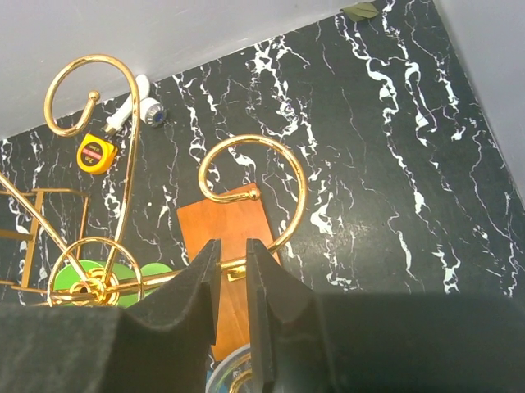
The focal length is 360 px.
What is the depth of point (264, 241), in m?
0.475
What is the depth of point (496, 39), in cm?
39.6
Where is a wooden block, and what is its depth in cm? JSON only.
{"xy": [233, 223], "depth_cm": 48.8}
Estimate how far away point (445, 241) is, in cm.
44.2
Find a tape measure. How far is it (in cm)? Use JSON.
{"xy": [98, 151], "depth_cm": 55.9}
